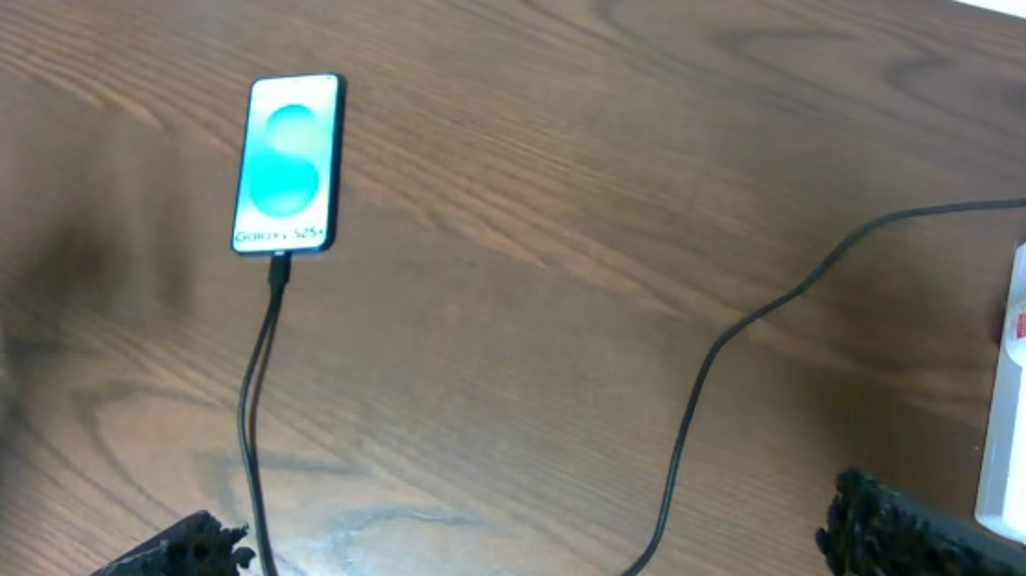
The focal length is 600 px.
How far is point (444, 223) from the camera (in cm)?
44.8
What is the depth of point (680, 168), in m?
0.453
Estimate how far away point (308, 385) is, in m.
0.416
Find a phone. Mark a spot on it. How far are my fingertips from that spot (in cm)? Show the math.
Where the fingertips would meet: at (503, 547), depth ≈ 9.5 cm
Phone: at (286, 194), depth ≈ 45.0 cm
Forward = object depth - fingertip depth = 45.0 - 9.5 = 35.5 cm
Right of the fingertips ≈ -16.4 cm
Down from the fingertips ≈ -13.6 cm
Total distance = √(forward² + right² + down²) = √(35.5² + (-16.4)² + (-13.6)²) = 41.4 cm
